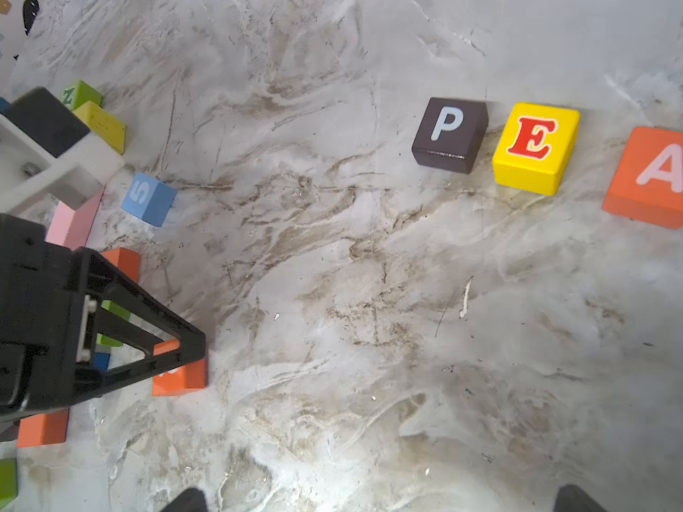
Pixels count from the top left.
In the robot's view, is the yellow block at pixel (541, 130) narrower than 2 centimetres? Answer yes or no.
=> no
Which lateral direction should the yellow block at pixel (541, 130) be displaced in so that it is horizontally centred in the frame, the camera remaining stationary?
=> left
